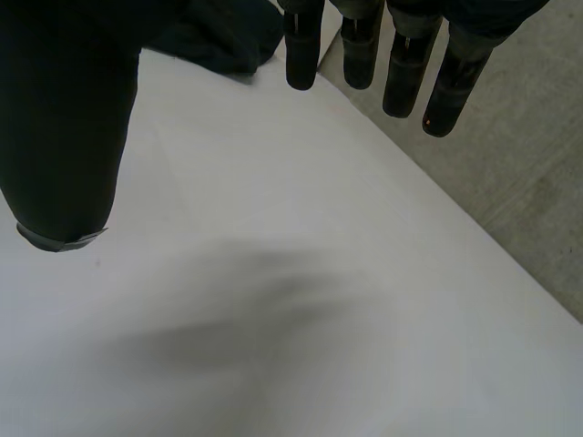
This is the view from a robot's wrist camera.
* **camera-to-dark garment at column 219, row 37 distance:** 508 millimetres.
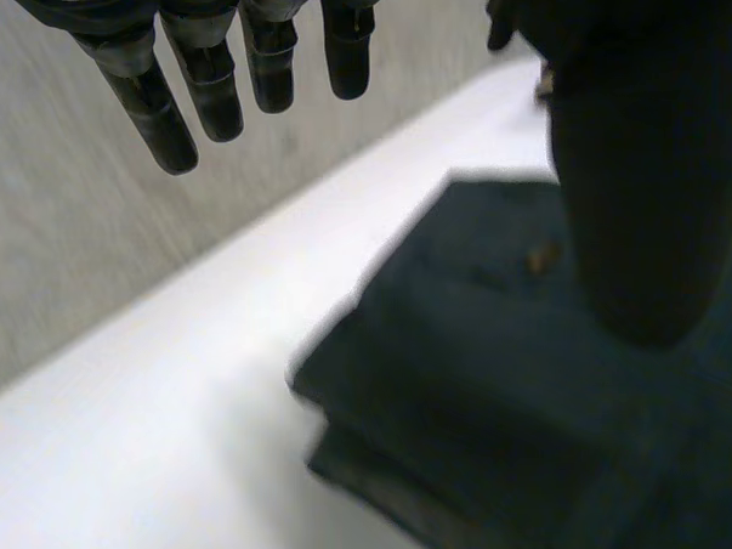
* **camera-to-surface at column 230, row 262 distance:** 561 millimetres.
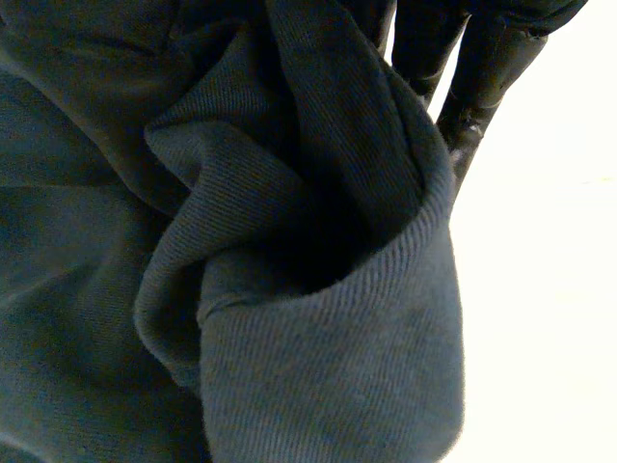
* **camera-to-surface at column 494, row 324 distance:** 419 millimetres.
